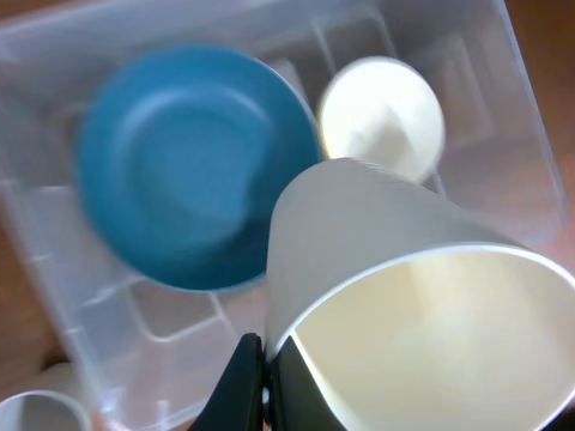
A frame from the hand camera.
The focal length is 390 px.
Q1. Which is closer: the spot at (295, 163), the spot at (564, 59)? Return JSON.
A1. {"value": "spot at (295, 163)"}

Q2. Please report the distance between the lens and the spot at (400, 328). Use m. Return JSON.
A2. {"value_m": 0.153}

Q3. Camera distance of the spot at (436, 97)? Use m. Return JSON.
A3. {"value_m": 0.395}

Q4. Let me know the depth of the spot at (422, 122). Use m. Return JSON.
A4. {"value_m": 0.381}

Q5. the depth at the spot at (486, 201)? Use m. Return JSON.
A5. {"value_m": 0.414}

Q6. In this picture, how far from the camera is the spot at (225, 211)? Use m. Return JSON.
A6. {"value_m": 0.366}

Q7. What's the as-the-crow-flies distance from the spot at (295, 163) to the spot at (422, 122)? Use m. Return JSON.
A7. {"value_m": 0.131}

